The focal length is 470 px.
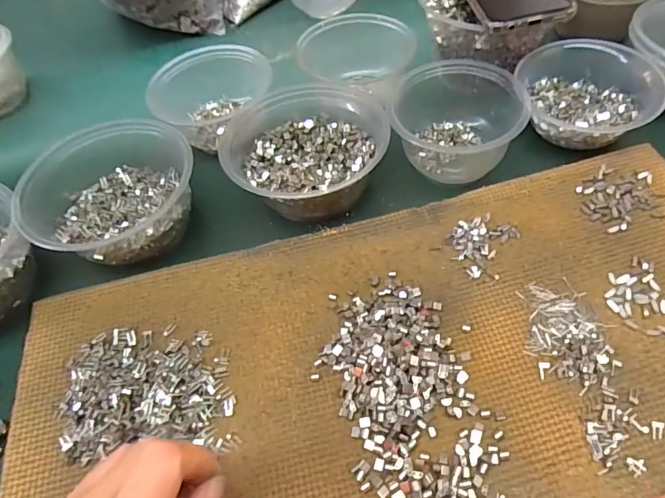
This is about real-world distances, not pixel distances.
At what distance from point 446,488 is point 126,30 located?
24.41 inches

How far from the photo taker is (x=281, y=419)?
0.305 metres

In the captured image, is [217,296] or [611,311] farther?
[217,296]

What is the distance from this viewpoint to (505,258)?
348 mm

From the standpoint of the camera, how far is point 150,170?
0.441 meters

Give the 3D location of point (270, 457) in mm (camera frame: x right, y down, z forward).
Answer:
(-37, 128, 293)

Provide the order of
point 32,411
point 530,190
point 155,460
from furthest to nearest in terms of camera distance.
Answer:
point 530,190
point 32,411
point 155,460

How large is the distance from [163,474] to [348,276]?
19.3cm

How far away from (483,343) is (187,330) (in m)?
0.212

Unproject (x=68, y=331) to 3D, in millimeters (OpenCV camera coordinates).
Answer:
(-194, 61, 365)

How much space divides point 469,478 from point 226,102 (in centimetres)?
41.9

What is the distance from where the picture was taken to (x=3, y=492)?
0.306 metres

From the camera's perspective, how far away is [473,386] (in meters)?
0.298

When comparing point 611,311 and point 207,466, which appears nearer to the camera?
point 207,466

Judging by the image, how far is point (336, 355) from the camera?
319mm

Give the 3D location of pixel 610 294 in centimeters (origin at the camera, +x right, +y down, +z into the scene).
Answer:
(19.6, 3.3, 31.7)

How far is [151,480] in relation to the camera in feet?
0.689

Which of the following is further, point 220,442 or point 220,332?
point 220,332

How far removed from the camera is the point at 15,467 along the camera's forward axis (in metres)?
0.313

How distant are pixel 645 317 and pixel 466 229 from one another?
137mm

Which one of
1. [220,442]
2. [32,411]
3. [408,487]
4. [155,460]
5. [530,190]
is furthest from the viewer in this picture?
[530,190]

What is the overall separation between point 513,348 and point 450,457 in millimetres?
85

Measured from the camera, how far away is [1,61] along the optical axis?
520 millimetres
